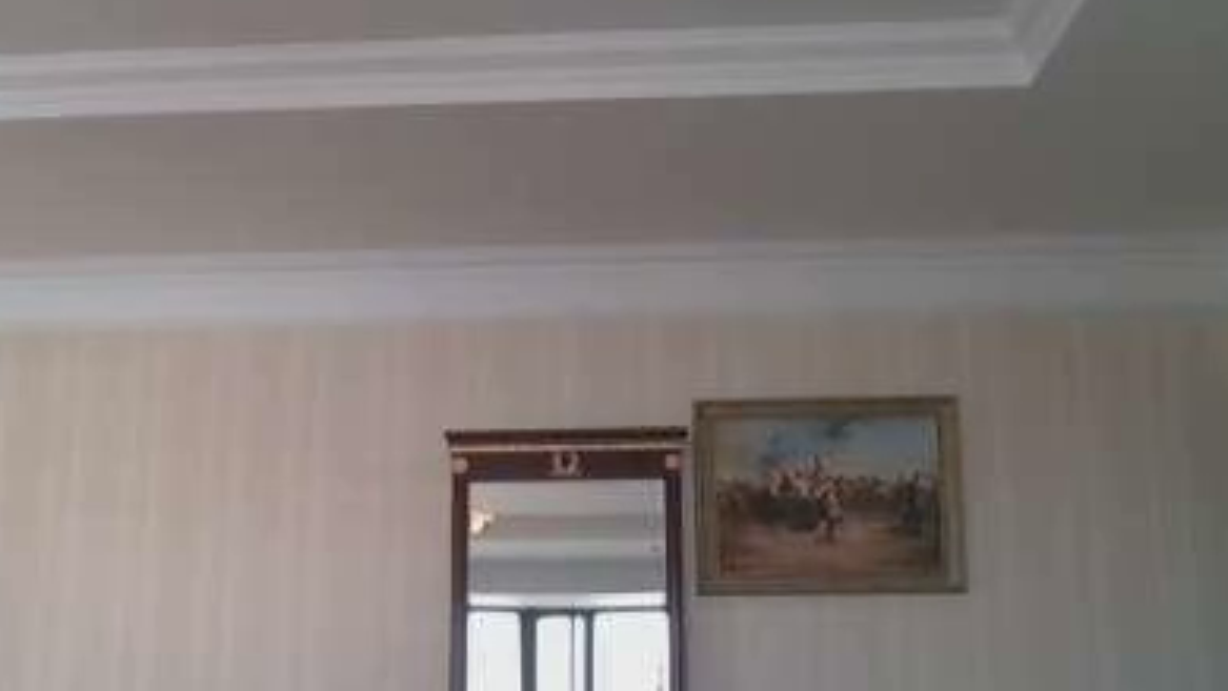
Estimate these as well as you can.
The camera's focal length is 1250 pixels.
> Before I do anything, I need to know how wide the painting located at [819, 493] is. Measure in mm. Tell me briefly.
The painting located at [819, 493] is approximately 794 mm in width.
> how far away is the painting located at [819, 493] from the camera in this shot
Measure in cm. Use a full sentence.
Seen from the camera, the painting located at [819, 493] lies at a depth of 385.4 cm.
